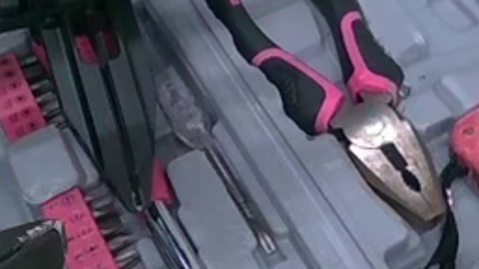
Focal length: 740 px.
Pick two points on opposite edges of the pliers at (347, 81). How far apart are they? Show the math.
True span ≈ 4.7 cm
Edges: (291, 119), (388, 55)
Span in pixels = √((388 - 291)² + (119 - 55)²) = 116 px
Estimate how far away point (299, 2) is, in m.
0.319
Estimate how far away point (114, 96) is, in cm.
24.9
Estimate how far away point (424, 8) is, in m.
0.312
